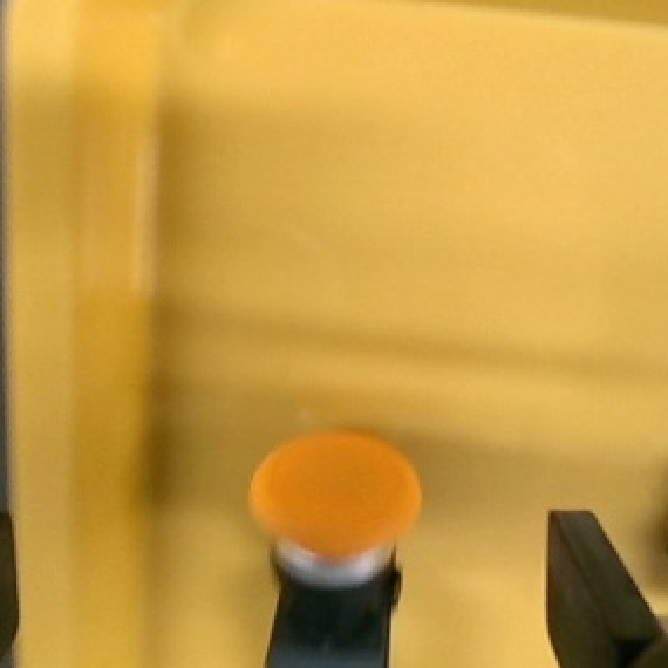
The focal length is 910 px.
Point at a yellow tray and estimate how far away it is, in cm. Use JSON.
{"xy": [469, 172], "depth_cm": 20.8}
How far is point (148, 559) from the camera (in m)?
0.246
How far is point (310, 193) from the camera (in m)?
0.213
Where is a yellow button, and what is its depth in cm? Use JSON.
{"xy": [334, 491], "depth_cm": 20.7}
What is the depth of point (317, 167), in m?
0.211
